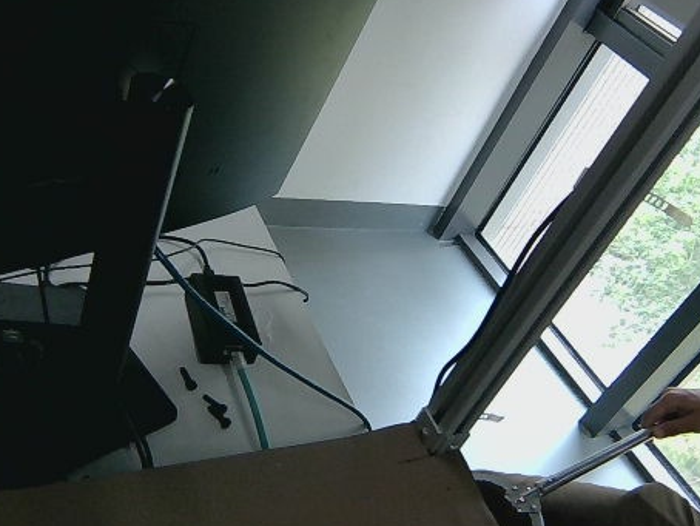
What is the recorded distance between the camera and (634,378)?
196.8 centimetres

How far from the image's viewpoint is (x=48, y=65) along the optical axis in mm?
420

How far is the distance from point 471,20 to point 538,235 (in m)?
1.605

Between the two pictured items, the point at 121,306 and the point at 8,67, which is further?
the point at 121,306

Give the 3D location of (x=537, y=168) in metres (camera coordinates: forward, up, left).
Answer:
(2.418, 0.322, -0.640)

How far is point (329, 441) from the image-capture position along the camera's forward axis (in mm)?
569

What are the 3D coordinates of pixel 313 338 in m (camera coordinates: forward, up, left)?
(0.806, -0.085, 0.041)

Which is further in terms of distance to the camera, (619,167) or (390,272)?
(390,272)

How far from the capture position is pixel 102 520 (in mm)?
455

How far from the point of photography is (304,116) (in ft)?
2.166

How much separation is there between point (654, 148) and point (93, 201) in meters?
0.391

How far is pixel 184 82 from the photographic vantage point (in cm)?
50.3

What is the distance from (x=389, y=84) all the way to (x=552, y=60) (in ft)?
1.792

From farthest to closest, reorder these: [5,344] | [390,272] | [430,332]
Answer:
[390,272]
[430,332]
[5,344]

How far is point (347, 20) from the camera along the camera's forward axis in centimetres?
59.6

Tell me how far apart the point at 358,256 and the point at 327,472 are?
171.6 cm

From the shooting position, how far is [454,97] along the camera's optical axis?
214.6 centimetres

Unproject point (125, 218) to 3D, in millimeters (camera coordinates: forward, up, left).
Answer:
(455, 29, 144)

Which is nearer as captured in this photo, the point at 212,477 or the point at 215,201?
the point at 212,477

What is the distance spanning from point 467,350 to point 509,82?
1811mm

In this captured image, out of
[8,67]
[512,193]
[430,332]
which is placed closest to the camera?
[8,67]

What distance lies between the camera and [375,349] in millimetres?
1960
